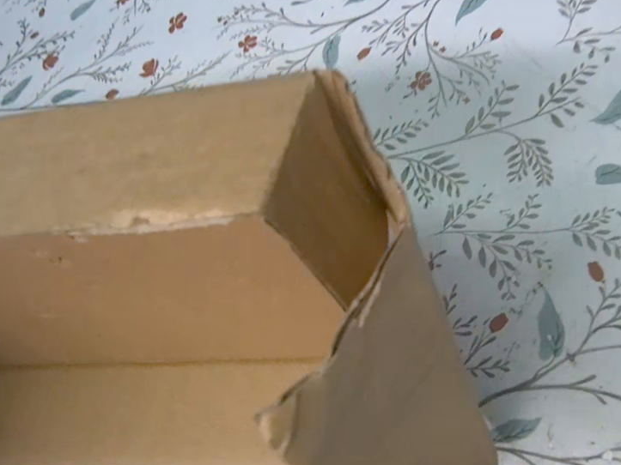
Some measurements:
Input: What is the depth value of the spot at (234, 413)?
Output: Around 29.2 centimetres
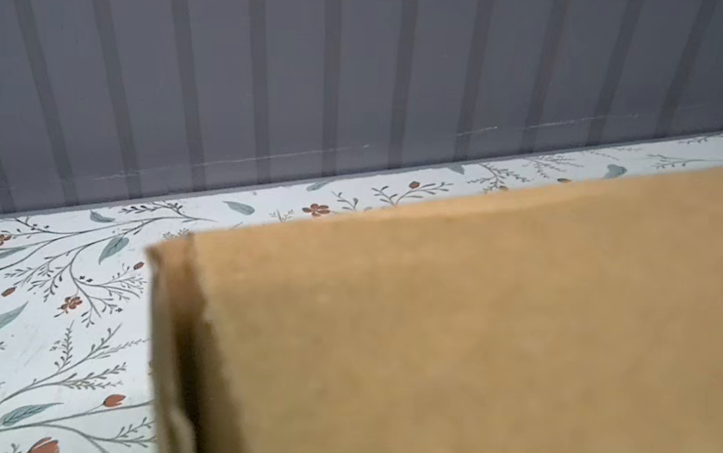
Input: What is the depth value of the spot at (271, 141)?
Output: Around 50.0 centimetres
